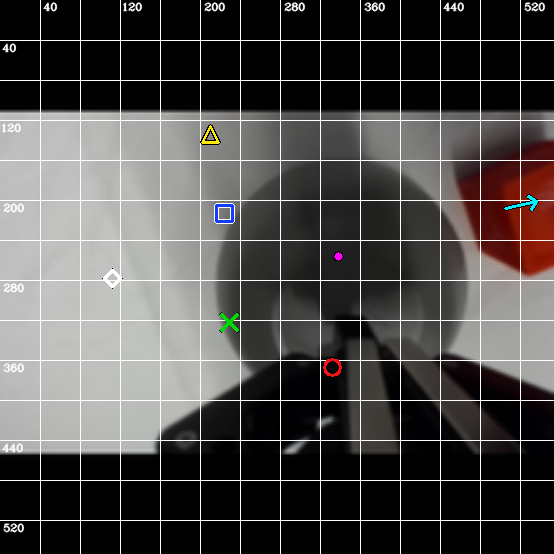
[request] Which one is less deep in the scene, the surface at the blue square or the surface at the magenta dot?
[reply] the surface at the magenta dot
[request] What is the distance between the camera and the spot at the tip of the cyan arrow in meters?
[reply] ~0.165 meters
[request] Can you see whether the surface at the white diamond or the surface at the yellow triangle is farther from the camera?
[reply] the surface at the white diamond
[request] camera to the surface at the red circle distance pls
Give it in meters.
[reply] ~0.115 meters
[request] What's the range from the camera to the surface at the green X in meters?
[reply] ~0.197 meters
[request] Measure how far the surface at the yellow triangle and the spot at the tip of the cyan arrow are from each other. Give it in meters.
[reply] ~0.188 meters
